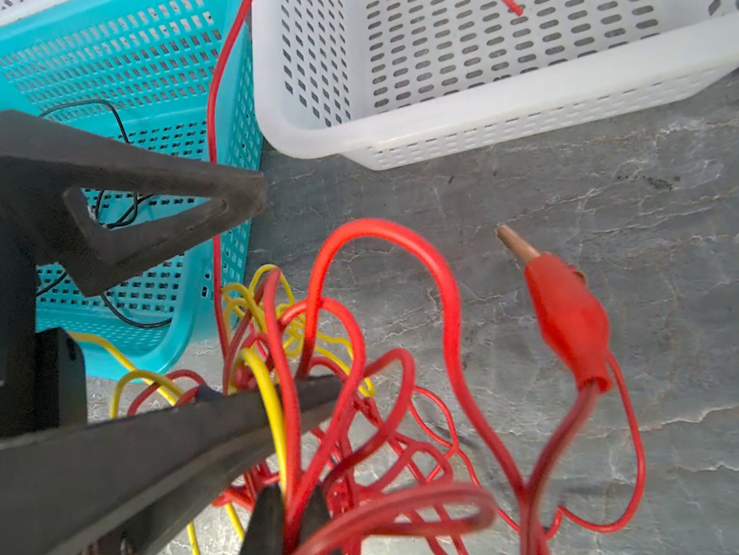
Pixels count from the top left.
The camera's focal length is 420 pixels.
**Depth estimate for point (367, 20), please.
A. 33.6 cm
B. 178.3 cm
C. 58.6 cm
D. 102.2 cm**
A

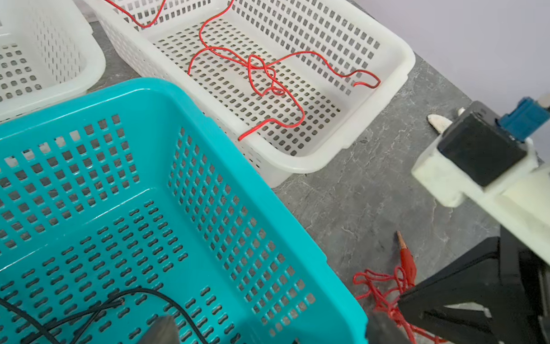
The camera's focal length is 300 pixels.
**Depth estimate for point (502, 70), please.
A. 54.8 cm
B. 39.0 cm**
A

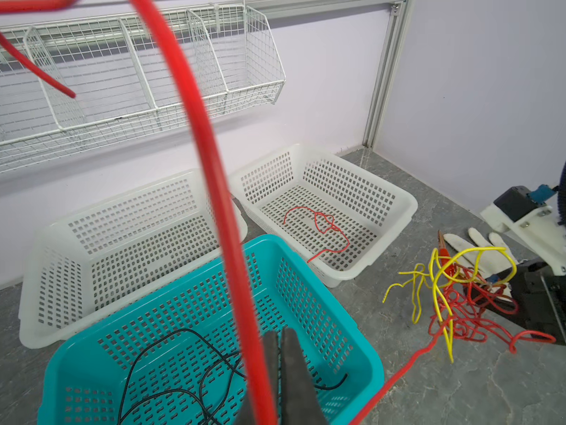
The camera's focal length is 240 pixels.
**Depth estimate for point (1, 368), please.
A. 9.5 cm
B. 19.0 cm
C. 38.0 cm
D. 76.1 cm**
C

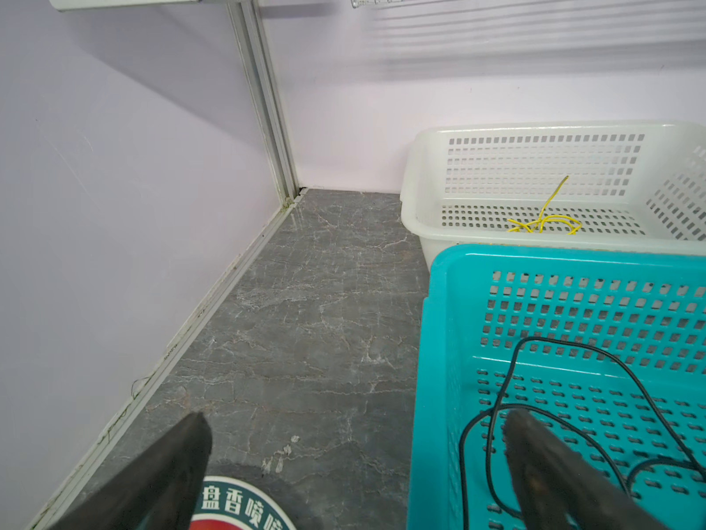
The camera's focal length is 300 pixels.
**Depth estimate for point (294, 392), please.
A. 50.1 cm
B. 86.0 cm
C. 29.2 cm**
C

